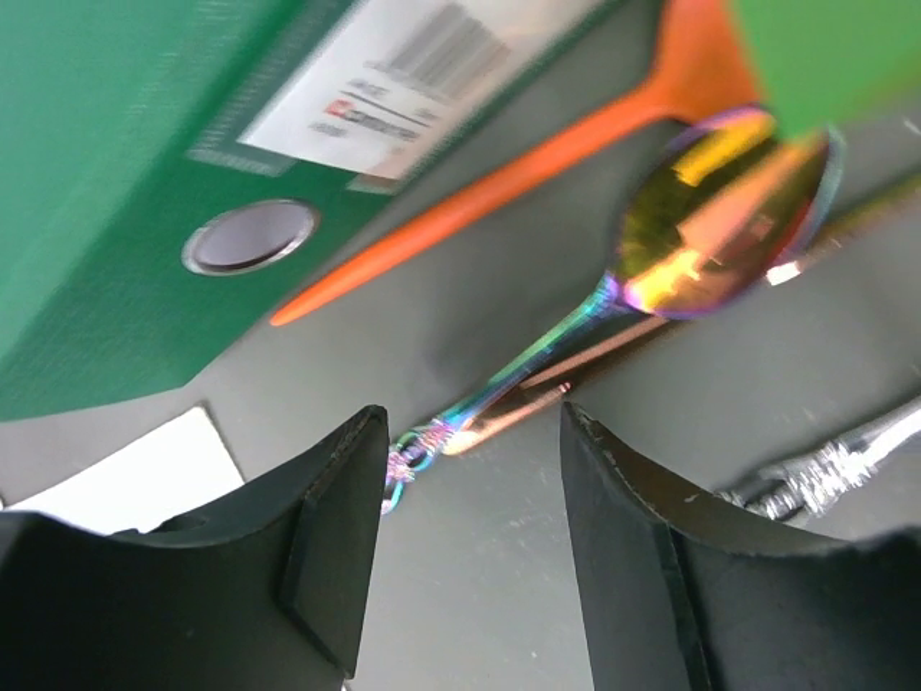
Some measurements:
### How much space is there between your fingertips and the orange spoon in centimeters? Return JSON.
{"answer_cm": 9.4}

